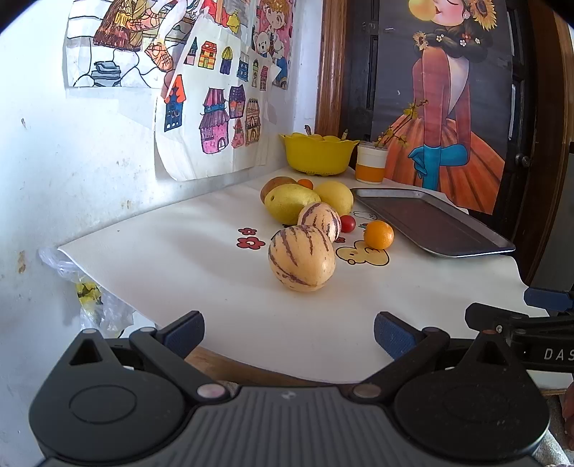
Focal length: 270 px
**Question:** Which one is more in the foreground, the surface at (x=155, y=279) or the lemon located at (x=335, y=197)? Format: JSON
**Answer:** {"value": "surface at (x=155, y=279)"}

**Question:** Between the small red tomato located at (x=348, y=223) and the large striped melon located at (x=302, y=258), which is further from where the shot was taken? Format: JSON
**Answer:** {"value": "small red tomato"}

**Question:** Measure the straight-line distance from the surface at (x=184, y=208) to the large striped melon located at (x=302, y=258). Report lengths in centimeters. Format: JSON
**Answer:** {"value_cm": 21.1}

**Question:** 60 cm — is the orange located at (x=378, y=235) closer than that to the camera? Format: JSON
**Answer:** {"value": true}

